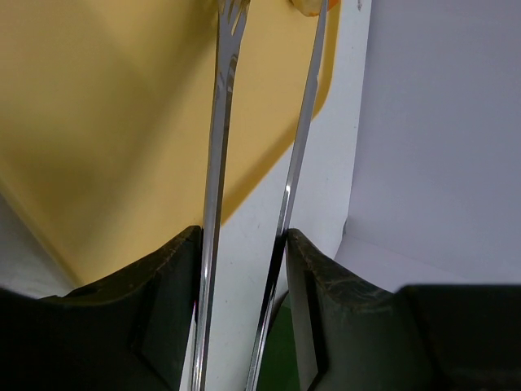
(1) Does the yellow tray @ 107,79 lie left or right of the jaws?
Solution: Left.
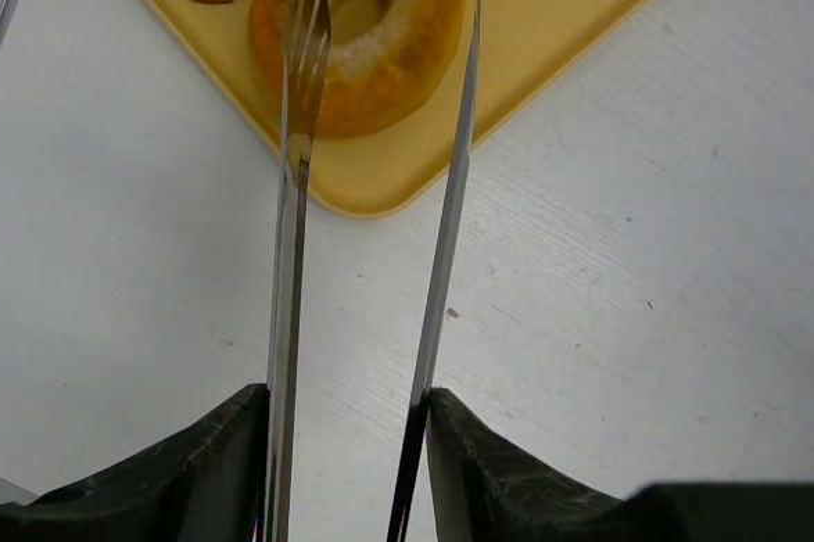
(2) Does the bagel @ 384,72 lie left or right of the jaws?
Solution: Right.
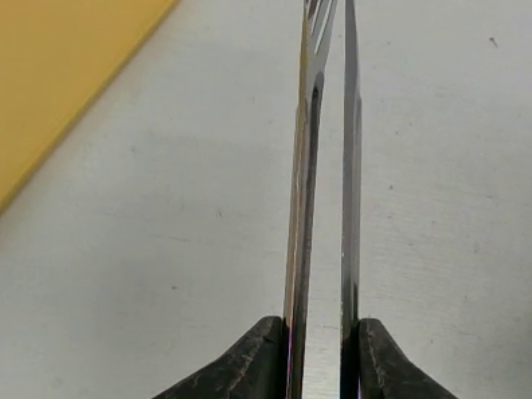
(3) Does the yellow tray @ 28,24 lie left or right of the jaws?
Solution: Left.
